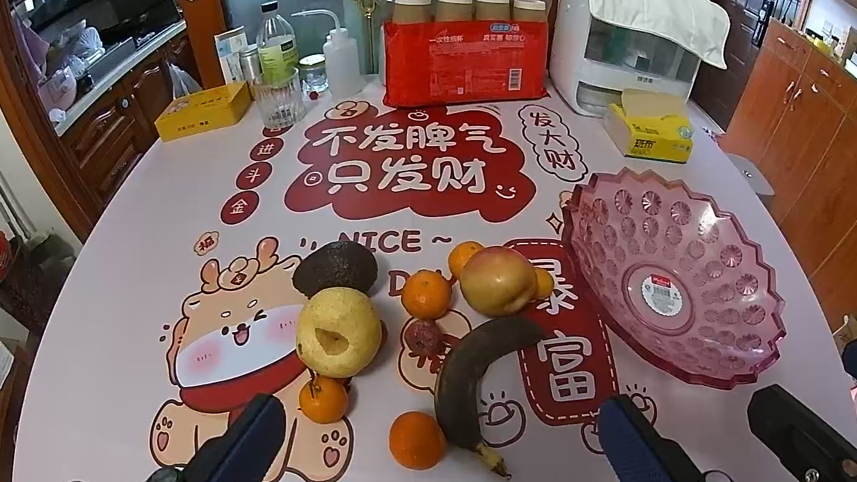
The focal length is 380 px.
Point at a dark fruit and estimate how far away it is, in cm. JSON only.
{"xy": [424, 336], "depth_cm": 32.0}
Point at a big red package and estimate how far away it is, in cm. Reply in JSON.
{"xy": [469, 60], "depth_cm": 53.2}
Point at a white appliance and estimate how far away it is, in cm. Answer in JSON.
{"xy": [631, 26], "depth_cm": 41.9}
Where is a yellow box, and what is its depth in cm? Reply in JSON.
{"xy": [205, 110], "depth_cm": 54.7}
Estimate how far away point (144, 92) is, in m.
1.170
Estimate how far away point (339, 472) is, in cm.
27.3
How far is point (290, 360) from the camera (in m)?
0.329
